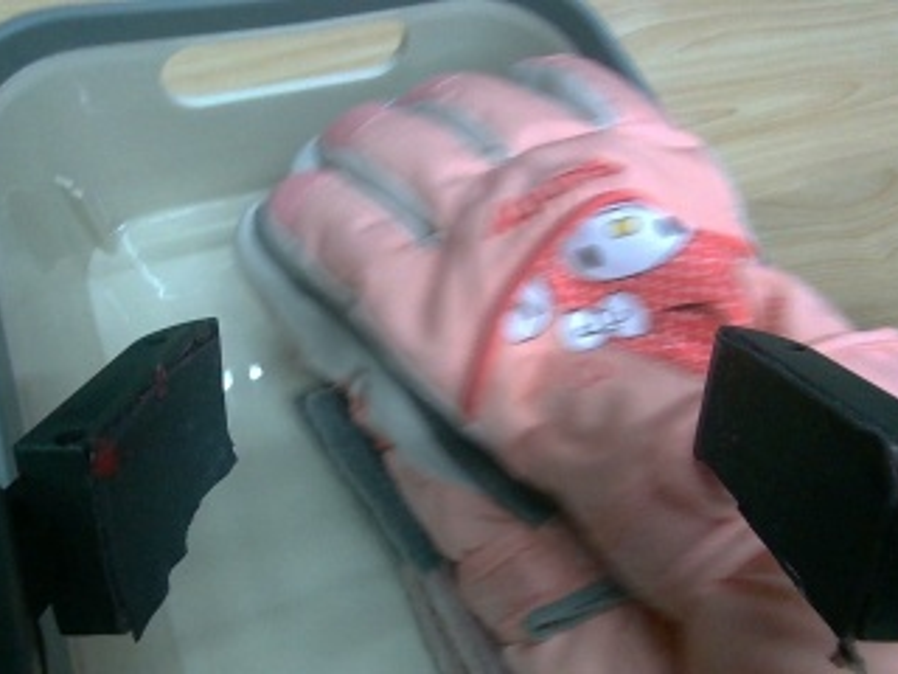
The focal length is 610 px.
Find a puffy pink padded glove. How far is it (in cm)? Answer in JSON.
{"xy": [500, 256], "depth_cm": 12.9}
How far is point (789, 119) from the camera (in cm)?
33.4
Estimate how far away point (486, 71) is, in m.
0.231
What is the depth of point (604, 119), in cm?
14.6
